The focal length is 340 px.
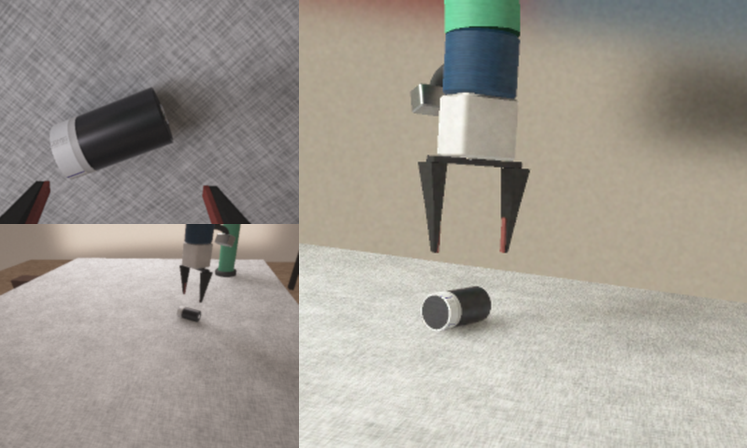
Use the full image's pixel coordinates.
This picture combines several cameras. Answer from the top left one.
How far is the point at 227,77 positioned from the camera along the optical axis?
0.199 m

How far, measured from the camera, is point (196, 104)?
0.671 feet

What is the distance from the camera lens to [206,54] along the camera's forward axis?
19.2 cm

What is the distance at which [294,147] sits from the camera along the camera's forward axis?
22.0 centimetres

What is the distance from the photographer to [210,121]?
21.0cm

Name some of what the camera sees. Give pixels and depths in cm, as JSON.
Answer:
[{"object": "battery", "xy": [110, 134], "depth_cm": 17.4}]

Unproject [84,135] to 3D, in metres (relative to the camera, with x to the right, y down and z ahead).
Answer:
(-0.034, 0.012, 0.176)

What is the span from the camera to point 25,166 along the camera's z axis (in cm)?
21.5

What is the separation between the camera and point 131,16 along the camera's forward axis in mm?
181

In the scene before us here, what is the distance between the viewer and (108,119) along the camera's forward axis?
17.6 cm
